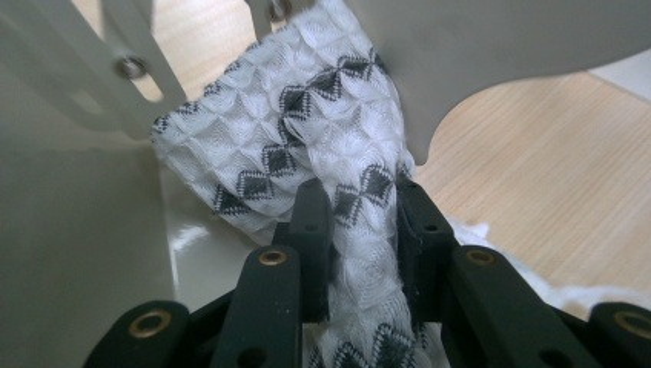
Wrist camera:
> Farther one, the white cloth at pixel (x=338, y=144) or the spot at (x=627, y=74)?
The spot at (x=627, y=74), it's more distant.
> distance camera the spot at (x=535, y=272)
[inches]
I'd estimate 5 inches.
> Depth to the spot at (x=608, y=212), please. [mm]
Its depth is about 139 millimetres.
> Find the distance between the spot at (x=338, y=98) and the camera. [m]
Somewhere near 0.09 metres.
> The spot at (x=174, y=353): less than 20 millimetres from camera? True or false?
False.
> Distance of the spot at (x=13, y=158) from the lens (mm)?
Roughly 144 millimetres.
